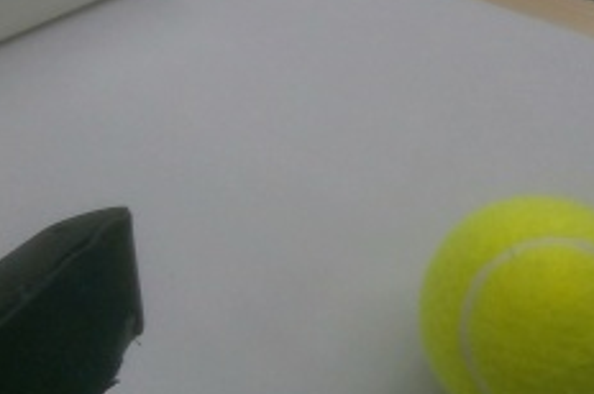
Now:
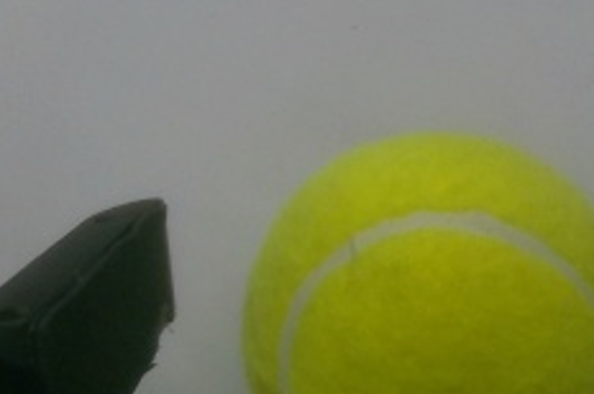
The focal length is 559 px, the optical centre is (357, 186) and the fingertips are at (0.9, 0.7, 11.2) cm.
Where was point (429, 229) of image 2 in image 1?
[555, 245]
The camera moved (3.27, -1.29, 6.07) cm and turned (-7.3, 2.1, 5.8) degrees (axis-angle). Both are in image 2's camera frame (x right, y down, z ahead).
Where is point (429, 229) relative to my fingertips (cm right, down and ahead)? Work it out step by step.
In image 1: (555, 245)
Lens distortion: small
Corrected for the turn = (555, 245) rotated by (7.3, -2.1, -5.8) degrees = (533, 154)
Shift in x = 533 - 429 = 104 px
Pixels from centre = 533 - 357 = 176 px
Depth = (focal length * move right - pixels from centre * move ahead) / shift = (559 * 3.27 - 176 * 6.07) / 104 = (1827.93 - 1068.32) / 104 = 759.61 / 104 = 7.3 cm
Right of the camera = (x - centre x) * depth / focal length = (429 - 357) * 7.3 / 559 = 0.9 cm
Down from the camera = (y - centre y) * depth / focal length = (229 - 186) * 7.3 / 559 = 0.6 cm
From the fingertips = (right, down, depth) - fingertips = (0.9, 0.6, 7.3) - (0.9, 0.7, 11.2) = (0.0, -0.1, -3.9) cm
If I closed now, would that point be between the fingertips? maybe
